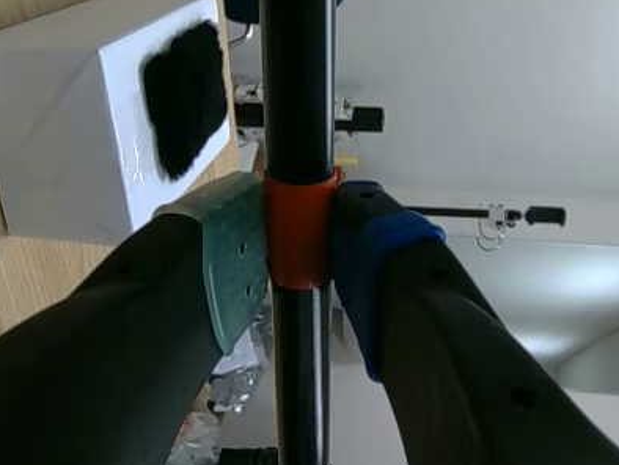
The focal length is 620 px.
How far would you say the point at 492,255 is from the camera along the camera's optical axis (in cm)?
276.0

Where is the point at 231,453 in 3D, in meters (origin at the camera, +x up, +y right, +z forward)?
(-0.783, -0.273, 2.281)

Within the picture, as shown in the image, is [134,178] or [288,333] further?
[134,178]

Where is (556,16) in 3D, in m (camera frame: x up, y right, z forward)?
(0.591, 0.677, 1.595)

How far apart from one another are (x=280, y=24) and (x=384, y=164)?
258.3cm

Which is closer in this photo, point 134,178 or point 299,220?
point 299,220

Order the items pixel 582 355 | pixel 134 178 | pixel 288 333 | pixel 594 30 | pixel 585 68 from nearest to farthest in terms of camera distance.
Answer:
1. pixel 288 333
2. pixel 134 178
3. pixel 594 30
4. pixel 585 68
5. pixel 582 355

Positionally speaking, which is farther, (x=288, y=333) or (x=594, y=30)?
(x=594, y=30)

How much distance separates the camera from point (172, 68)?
0.351 meters

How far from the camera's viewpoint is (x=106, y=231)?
1.126 feet

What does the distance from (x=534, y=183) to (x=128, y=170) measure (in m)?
2.538

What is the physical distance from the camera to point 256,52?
77.98 inches

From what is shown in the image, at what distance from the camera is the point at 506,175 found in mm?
2587

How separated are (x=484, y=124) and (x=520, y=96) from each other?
230 mm

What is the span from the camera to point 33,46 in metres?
0.300

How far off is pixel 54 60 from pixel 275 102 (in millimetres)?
229

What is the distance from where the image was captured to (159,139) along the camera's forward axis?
1.162 feet

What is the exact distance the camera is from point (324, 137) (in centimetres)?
11.4

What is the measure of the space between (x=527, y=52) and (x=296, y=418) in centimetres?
184.9

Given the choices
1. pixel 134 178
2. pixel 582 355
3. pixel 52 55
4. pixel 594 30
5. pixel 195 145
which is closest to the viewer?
pixel 52 55

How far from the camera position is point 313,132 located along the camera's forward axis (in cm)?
11.1

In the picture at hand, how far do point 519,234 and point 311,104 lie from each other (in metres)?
2.810

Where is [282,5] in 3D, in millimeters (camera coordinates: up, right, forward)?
(38, -5, 100)
